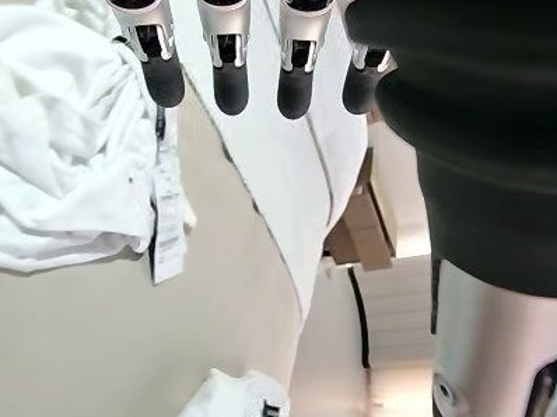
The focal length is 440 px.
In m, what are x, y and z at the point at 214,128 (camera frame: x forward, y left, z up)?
(0.539, 0.079, 0.102)

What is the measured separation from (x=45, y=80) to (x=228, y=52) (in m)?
0.208

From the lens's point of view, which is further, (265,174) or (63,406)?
(265,174)

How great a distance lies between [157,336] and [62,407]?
0.327 ft

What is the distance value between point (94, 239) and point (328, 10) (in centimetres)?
26.2

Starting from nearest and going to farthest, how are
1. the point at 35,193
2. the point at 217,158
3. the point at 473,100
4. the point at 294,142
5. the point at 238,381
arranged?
the point at 473,100
the point at 35,193
the point at 238,381
the point at 217,158
the point at 294,142

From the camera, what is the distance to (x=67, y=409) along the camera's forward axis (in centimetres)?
29.7

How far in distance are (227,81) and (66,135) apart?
7.58 inches

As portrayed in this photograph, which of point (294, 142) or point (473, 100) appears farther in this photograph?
point (294, 142)

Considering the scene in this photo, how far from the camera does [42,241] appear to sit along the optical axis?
0.283 m

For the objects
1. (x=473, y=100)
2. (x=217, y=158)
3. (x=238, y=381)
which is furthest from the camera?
(x=217, y=158)

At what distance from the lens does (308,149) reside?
888 millimetres

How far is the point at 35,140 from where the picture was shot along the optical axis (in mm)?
280

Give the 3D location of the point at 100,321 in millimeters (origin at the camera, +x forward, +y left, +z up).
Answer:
(330, 137, -86)

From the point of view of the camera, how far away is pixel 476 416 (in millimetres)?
75

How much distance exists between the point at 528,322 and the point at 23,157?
0.971 feet

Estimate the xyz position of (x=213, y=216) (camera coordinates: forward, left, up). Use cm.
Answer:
(49.5, 7.4, -0.8)

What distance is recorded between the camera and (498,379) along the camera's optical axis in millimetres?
69

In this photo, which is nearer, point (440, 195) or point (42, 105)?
point (440, 195)

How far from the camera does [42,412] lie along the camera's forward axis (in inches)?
11.10

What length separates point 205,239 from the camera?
471 millimetres

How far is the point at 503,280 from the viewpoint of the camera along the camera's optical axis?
0.061 meters
